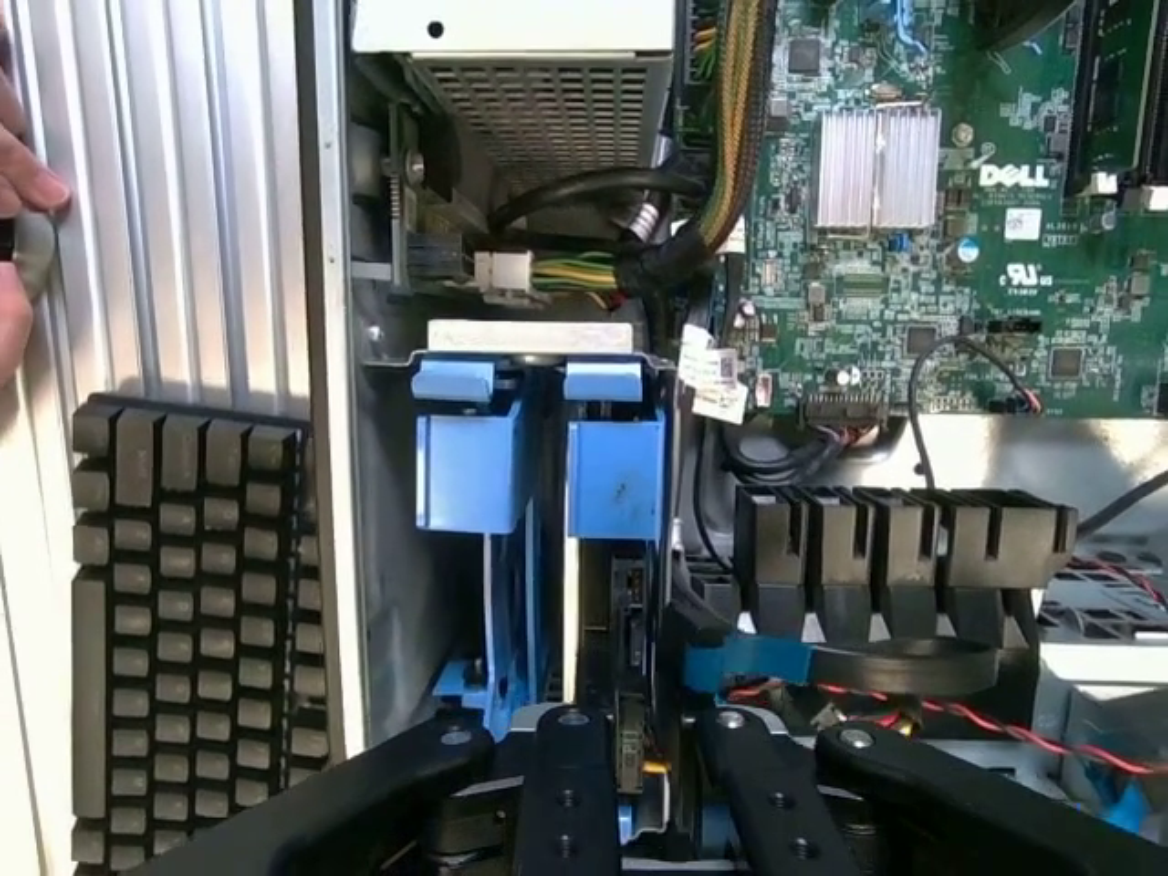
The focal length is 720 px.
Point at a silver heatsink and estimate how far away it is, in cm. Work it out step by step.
Pixel: (878, 154)
Edges: (818, 165), (937, 170)
Size in the image = sqrt((937 - 818)^2 + (170 - 165)^2) = 119 px
Real size ≈ 4.4 cm
Depth = focal length * real size / size in the image = 720 * 4.4 / 119 = 26.6 cm
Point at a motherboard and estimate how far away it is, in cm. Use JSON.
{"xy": [918, 214], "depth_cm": 26.7}
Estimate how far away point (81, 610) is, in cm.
30.7
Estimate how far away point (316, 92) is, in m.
0.137
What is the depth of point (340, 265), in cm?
14.2
